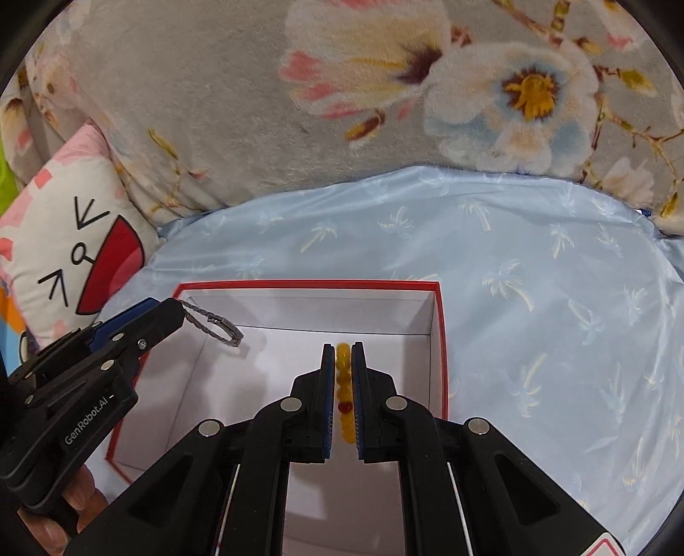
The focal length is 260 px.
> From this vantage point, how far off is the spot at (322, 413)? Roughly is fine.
7 cm, roughly.
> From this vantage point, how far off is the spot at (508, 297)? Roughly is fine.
20 cm, roughly.
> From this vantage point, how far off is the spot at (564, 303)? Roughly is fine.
18 cm, roughly.
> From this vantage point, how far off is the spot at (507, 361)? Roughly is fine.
17 cm, roughly.
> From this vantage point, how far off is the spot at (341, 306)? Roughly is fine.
20 cm, roughly.
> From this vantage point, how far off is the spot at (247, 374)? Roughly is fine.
22 cm, roughly.
